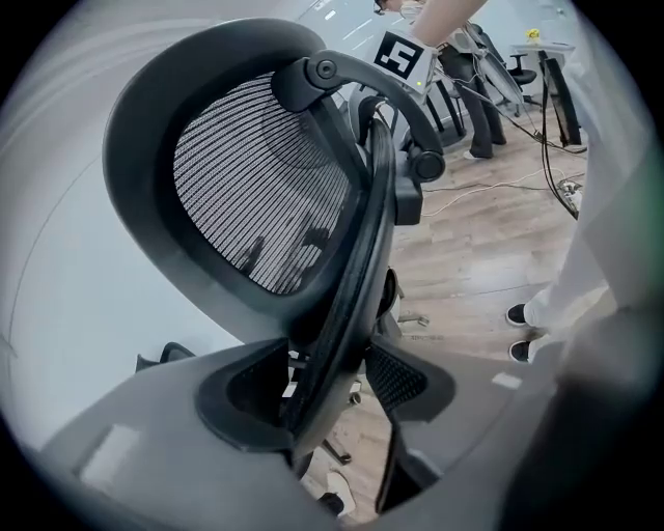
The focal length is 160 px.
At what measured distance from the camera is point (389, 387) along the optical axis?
80 mm

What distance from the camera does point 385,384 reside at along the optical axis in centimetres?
8.4

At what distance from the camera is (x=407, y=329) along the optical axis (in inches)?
36.44

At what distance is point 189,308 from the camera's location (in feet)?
2.273
